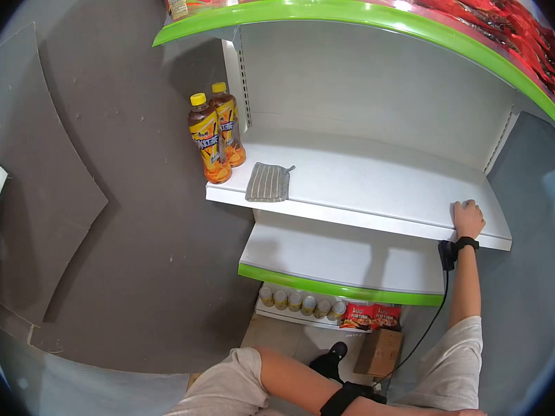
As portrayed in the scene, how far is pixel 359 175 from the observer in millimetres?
485

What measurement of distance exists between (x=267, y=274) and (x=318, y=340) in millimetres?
798

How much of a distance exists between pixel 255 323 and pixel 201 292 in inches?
33.44

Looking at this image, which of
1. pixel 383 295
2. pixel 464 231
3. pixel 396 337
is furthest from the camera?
pixel 396 337

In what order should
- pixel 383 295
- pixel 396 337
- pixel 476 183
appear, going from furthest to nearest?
pixel 396 337 → pixel 383 295 → pixel 476 183

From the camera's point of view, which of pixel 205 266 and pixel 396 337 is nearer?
pixel 205 266

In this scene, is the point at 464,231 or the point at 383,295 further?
the point at 383,295

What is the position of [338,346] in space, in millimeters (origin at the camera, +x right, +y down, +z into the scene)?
(412, 947, 1181)

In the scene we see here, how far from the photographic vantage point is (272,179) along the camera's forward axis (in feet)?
1.58

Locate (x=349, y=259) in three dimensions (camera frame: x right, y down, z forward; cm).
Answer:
(29.2, 20.9, 81.1)

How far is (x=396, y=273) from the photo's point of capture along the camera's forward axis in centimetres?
75.5

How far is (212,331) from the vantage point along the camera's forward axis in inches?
28.47

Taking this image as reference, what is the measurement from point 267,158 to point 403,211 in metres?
0.37

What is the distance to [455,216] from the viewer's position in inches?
14.94

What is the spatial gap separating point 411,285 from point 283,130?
79.5 centimetres

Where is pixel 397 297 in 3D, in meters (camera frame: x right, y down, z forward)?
(0.492, 0.370, 0.716)

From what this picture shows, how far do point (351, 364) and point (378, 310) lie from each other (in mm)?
437

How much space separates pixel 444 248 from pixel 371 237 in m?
0.52

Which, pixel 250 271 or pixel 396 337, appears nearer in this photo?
pixel 250 271

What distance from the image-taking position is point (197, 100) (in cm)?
35.6

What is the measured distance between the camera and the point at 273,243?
886 mm

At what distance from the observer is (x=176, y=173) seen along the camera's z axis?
17.14 inches

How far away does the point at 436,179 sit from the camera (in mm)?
464
